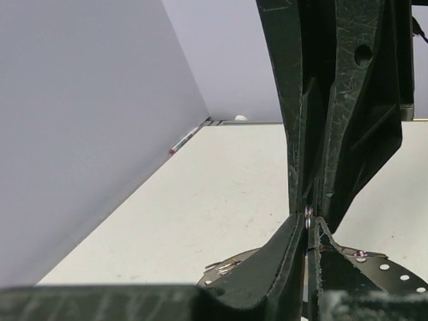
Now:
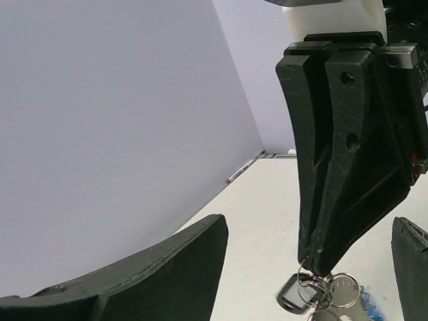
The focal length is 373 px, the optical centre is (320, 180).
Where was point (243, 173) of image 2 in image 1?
[187, 143]
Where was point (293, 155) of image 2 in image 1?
[240, 120]
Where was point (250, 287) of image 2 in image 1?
[202, 264]
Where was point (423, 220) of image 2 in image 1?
[377, 185]
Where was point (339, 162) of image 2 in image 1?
moved
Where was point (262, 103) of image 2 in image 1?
[205, 65]
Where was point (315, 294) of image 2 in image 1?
moved
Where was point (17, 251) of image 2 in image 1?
out of view
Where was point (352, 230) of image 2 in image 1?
moved
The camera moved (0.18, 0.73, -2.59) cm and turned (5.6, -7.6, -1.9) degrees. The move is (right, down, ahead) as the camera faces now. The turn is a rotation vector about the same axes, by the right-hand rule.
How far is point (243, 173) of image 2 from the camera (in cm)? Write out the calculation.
Match in image 1: (187, 143)
Lens distortion: small
Corrected for the turn = (187, 143) rotated by (-5.6, 7.6, 1.9) degrees = (242, 177)
Shift in y = 177 − 173 = 4 px, too small to triangulate
Depth ≈ 103.1 cm
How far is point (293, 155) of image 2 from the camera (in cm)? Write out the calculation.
Match in image 1: (240, 120)
Lens distortion: small
Corrected for the turn = (240, 120) rotated by (-5.6, 7.6, 1.9) degrees = (293, 156)
Shift in y = 156 − 155 = 1 px, too small to triangulate
Depth ≈ 108.3 cm
